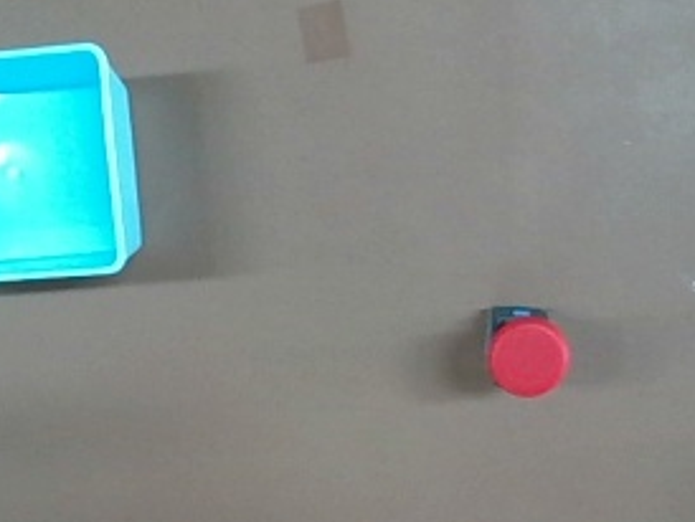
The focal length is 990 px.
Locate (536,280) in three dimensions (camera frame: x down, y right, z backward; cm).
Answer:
(1.1, 10.3, -54.1)

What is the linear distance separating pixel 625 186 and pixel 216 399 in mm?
251

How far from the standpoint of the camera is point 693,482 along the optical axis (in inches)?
21.40

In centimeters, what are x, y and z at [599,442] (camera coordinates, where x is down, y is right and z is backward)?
(10.1, 14.1, -54.3)

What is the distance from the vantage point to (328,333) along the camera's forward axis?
542mm

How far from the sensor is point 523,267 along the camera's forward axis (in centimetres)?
54.0

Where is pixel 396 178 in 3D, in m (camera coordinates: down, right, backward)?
(-0.043, 0.026, -0.539)

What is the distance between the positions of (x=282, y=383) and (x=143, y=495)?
0.103 meters

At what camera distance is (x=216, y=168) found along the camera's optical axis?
0.539 m

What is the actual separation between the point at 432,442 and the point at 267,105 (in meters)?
0.205

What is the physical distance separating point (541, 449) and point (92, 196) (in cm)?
28.5

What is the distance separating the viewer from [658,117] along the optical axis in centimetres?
53.7

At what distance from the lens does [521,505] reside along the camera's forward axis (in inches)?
21.45

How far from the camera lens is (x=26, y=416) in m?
0.545

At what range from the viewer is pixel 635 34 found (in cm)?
53.5

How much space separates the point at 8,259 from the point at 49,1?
5.50 inches

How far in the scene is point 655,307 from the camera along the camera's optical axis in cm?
54.1
